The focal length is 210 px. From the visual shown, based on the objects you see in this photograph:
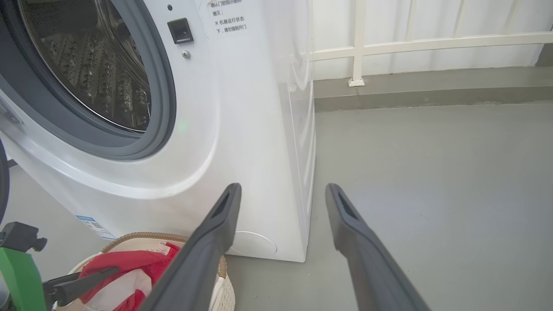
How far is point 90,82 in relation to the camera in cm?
44.8

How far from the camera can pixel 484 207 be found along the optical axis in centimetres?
45.7

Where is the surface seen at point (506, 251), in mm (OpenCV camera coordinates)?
(433, 188, 377)

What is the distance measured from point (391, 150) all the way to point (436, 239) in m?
0.31

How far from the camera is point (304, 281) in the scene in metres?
0.40

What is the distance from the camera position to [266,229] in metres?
0.35

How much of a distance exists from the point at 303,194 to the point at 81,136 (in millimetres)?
378

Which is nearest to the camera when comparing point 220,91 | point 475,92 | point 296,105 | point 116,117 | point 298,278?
point 220,91

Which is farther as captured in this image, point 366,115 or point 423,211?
point 366,115

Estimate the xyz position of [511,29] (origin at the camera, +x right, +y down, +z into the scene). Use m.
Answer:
(0.845, -0.446, 0.711)

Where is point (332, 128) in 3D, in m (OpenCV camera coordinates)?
(0.206, -0.095, 0.806)

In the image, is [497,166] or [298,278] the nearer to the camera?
[298,278]

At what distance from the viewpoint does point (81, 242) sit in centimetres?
57.3

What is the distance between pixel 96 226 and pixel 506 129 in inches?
47.34

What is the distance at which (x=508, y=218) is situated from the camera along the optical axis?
42.6cm

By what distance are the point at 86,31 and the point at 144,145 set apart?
0.38 metres

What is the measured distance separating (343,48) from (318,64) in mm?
112

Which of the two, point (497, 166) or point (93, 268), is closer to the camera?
point (93, 268)

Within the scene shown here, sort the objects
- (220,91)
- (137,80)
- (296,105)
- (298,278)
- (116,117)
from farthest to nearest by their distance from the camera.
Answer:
(137,80), (116,117), (298,278), (296,105), (220,91)

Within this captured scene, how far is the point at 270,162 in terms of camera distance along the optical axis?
0.26 m

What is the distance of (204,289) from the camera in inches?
2.39

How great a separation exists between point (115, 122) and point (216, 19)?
37.6cm

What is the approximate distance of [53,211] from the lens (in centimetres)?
71.2
